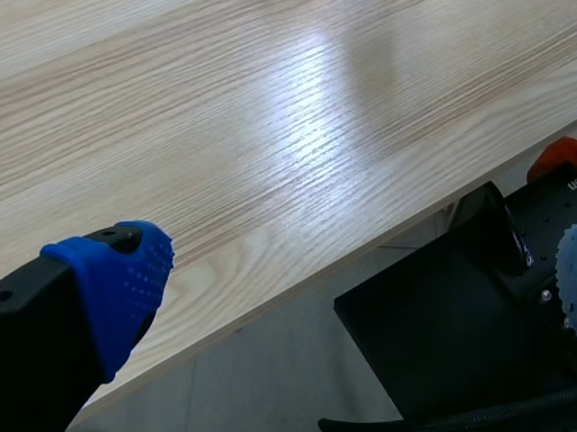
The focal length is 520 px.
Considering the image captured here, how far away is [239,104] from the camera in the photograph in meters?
0.303

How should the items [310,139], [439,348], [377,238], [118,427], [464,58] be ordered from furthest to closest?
[118,427], [439,348], [464,58], [310,139], [377,238]

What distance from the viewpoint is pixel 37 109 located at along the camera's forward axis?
308 millimetres

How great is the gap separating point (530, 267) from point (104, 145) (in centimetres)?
38.9

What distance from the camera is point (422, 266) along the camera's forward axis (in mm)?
499

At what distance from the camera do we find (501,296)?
470 mm

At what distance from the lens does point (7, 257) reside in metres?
0.268

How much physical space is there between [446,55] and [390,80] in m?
0.041

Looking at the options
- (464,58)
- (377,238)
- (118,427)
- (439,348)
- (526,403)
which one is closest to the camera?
(377,238)

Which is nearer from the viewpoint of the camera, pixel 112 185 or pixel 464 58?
pixel 112 185

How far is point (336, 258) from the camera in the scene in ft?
0.848

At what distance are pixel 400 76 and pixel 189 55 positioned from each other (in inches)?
5.09

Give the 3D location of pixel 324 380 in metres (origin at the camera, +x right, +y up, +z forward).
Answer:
(0.071, -0.321, 0.994)

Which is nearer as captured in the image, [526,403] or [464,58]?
[464,58]

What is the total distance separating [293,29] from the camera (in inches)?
12.86

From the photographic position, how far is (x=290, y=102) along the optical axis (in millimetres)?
302

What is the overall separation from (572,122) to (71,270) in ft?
0.950

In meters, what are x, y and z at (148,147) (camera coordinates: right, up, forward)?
(-0.077, 0.038, 0.293)

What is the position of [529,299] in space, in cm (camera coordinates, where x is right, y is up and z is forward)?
(22.3, -7.7, 46.1)

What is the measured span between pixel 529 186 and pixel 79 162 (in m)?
0.434

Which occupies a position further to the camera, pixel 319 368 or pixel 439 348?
pixel 319 368

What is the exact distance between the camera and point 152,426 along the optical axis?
38.39 inches

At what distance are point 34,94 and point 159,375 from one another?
0.184 m
